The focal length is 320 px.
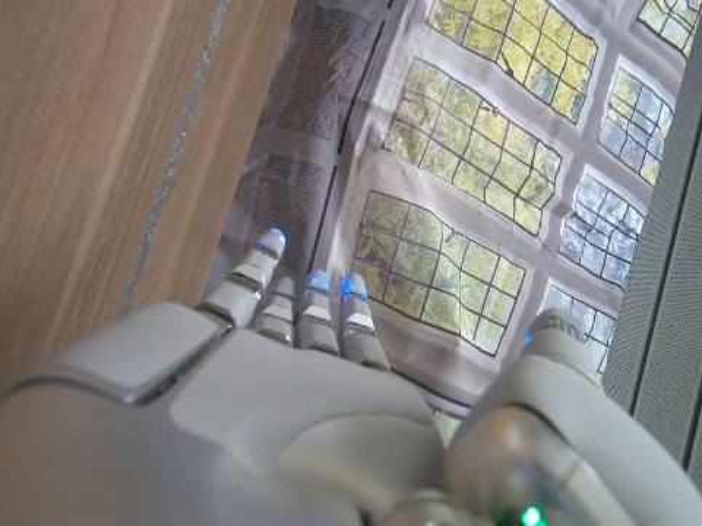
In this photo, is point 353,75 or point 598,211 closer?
point 353,75

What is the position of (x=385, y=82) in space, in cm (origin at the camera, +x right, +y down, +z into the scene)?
(5.7, -27.4, 54.4)

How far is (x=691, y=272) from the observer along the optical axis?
47.77 inches

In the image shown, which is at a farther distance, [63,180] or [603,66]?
[603,66]

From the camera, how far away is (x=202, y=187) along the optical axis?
0.39 metres

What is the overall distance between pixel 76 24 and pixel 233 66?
236 mm

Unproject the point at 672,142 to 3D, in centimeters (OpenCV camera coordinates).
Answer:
(142.4, -49.3, 143.8)

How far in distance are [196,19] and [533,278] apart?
2.051 ft

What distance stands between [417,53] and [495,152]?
206 mm

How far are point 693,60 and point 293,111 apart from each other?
6.417 ft

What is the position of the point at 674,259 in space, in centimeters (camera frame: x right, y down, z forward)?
(129.5, -1.2, 128.2)

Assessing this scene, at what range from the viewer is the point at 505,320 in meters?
0.60

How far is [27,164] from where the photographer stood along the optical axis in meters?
0.15

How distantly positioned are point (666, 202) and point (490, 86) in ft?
4.47

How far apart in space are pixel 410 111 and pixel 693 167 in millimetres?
1524

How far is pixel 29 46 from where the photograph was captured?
0.458 feet

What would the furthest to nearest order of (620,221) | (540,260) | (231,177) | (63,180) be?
(620,221), (540,260), (231,177), (63,180)

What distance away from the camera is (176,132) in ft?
0.94

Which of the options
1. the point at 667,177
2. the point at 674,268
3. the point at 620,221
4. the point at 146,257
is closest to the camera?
the point at 146,257

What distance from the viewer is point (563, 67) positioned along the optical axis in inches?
24.88

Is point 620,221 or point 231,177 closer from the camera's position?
point 231,177

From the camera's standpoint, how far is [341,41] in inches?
21.72

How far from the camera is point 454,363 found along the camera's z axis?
0.52m
